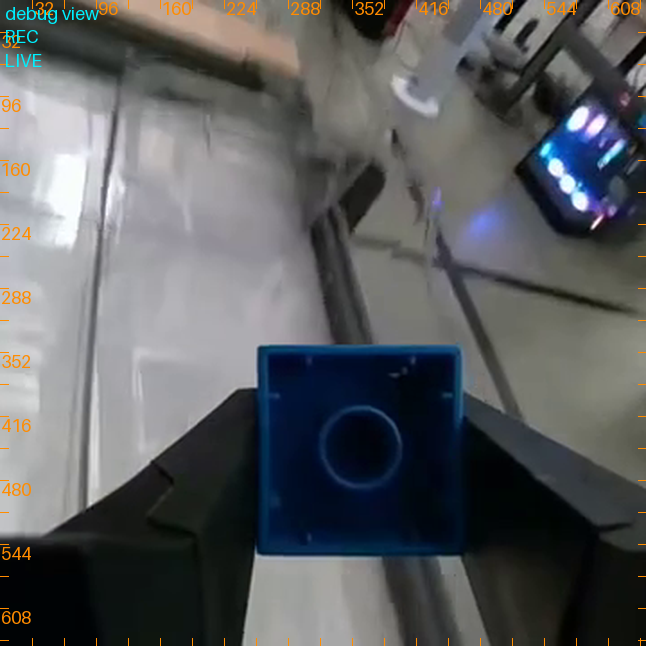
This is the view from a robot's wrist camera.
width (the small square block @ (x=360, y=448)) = 3.1 centimeters
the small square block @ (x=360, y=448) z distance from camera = 9.1 centimeters
